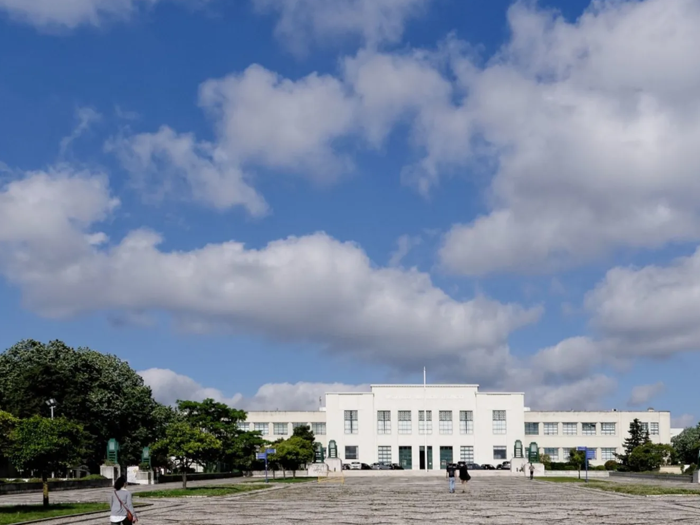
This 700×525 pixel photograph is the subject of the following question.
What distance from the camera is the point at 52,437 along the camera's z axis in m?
39.7

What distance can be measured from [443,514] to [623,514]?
240 inches

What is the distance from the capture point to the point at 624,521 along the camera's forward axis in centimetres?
3088

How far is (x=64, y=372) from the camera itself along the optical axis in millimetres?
75515

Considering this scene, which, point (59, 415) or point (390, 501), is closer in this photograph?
point (390, 501)

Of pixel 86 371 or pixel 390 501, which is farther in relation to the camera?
pixel 86 371

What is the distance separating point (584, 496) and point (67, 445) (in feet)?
81.6

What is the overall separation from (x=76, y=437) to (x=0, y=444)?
48.9 ft

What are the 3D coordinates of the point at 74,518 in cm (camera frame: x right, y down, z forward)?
(-913, 853, 3525)

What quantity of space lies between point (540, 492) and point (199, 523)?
95.0ft

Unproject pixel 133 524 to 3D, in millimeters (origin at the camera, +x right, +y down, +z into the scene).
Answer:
(-4806, 5835, 23481)

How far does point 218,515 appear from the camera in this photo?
35504 mm

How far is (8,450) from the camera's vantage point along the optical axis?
1511 inches

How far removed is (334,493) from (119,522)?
3562 cm

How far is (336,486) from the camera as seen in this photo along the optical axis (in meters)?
69.7

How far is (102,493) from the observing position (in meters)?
56.9

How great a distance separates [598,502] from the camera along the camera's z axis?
43059 mm

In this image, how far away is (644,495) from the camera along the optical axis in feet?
164

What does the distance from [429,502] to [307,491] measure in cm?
1612

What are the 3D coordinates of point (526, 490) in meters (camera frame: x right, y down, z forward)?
(10.28, 13.24, 59.51)
